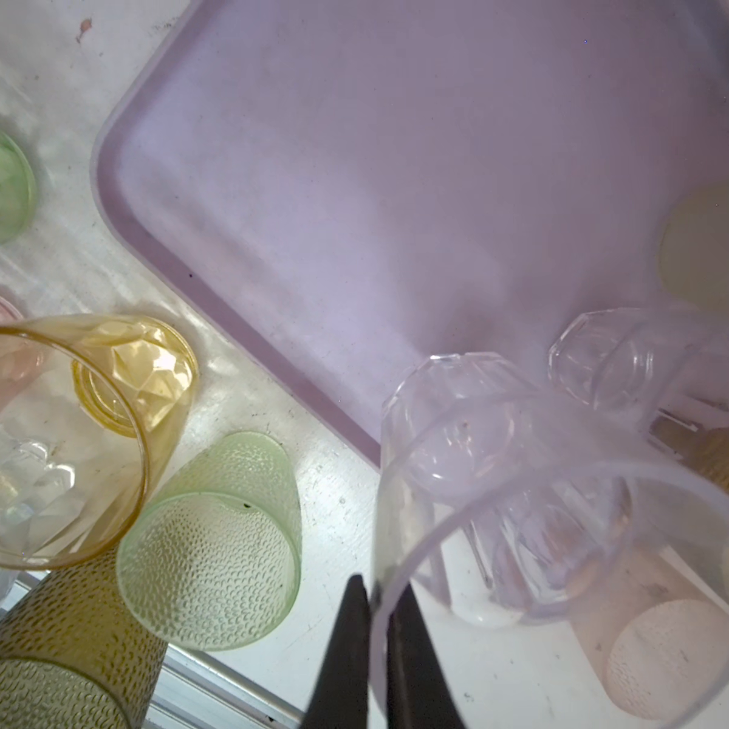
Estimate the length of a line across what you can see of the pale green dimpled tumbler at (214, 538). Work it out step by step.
Real size ≈ 7.2 cm
Opposite edges: (163, 487), (288, 612)
Size in the image = √((288 - 163)² + (612 - 487)²) = 177 px
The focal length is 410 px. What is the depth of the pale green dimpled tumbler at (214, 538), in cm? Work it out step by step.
Depth = focal length × real size / size in the image = 410 × 7.2 / 177 = 16.7 cm
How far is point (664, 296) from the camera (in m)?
0.233
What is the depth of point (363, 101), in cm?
19.5
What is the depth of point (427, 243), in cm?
21.5
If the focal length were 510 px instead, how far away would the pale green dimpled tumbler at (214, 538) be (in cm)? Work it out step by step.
Depth = focal length × real size / size in the image = 510 × 7.2 / 177 = 20.7 cm
